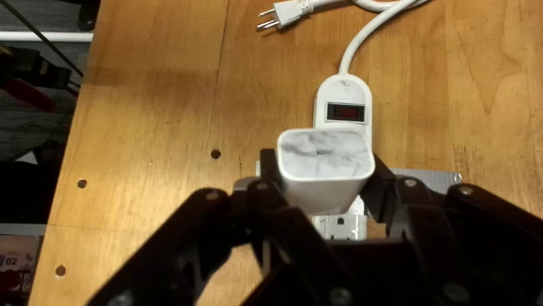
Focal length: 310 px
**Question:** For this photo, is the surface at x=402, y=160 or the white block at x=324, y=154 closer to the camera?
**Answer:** The white block at x=324, y=154

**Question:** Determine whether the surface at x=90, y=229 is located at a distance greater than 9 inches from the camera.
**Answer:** Yes

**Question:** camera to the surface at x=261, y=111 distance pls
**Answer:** 12.2 inches

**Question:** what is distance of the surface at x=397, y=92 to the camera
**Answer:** 12.2 inches

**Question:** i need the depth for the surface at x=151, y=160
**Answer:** 12.0 inches

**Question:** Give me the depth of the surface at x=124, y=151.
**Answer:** 12.1 inches

